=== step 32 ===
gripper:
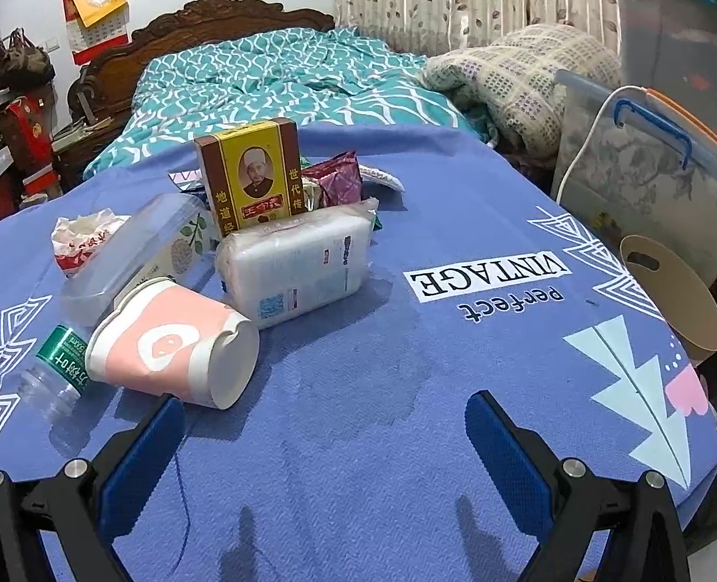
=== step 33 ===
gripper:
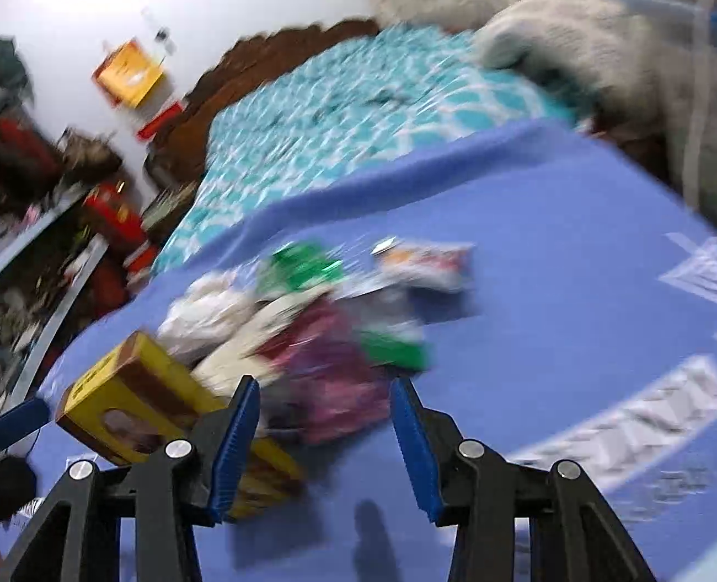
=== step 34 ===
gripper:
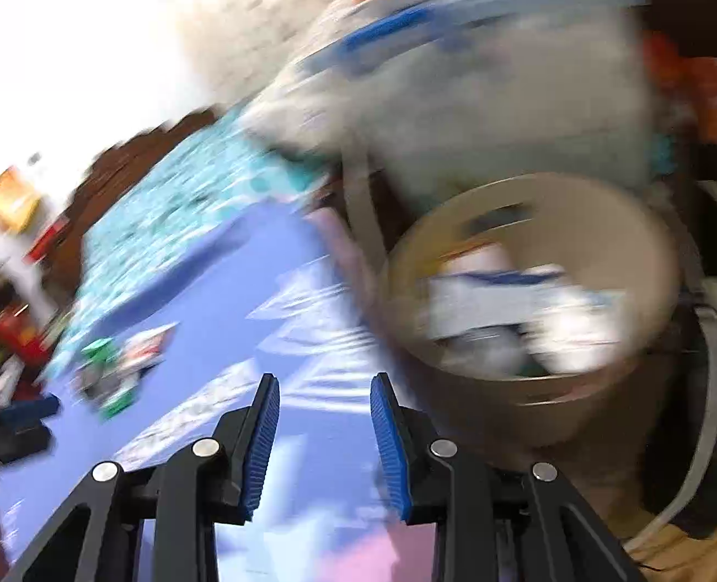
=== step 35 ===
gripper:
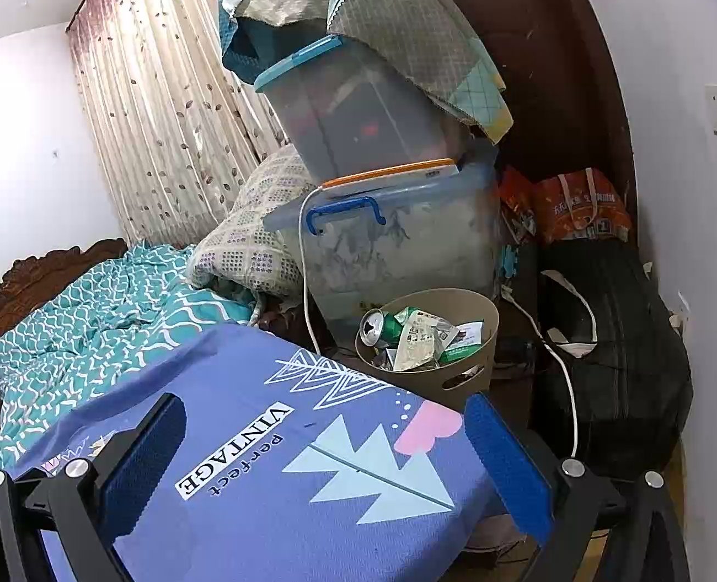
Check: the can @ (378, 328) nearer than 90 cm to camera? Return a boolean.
true
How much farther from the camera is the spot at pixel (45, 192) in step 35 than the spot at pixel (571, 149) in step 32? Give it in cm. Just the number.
101.2
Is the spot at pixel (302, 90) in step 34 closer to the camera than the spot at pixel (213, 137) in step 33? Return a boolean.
true
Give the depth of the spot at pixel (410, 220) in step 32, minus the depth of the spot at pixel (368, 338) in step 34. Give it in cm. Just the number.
12.6
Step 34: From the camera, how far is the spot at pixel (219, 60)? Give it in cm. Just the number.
163.4
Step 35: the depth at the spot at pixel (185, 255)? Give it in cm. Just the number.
166.1
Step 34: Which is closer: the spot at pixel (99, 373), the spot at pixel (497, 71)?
spot at pixel (497, 71)
